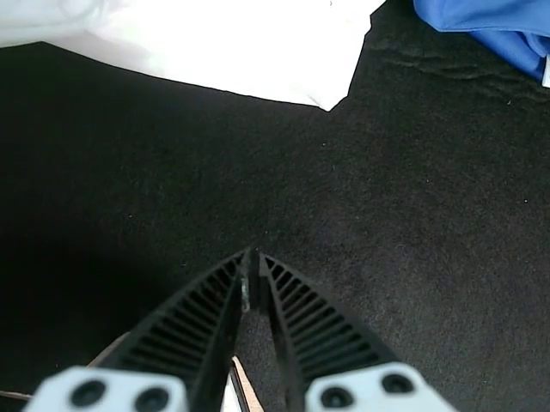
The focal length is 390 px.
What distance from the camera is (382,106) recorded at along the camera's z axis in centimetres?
24.5

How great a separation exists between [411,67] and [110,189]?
199mm

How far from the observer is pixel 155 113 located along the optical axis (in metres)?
0.232

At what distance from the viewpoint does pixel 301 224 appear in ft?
0.816

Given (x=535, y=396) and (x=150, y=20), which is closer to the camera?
(x=150, y=20)

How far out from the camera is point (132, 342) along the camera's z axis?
0.087 m

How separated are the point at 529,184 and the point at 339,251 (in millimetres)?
135

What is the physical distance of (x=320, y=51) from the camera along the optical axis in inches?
9.16

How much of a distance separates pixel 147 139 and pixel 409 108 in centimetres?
16.3

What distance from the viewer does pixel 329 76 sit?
23.6 cm

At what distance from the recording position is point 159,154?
235 millimetres

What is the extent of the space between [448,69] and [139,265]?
228 mm

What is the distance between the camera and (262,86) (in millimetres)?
234

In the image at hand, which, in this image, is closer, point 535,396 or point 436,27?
point 436,27

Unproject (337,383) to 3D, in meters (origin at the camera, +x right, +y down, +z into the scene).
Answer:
(0.013, 0.035, 0.075)

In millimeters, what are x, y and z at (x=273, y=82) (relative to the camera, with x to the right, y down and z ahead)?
(2, -71, 234)

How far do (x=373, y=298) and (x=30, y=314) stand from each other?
21.6 centimetres

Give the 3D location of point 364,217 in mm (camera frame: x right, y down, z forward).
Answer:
(61, 11, 252)

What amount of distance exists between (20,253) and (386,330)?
236 mm

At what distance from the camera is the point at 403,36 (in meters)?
0.241
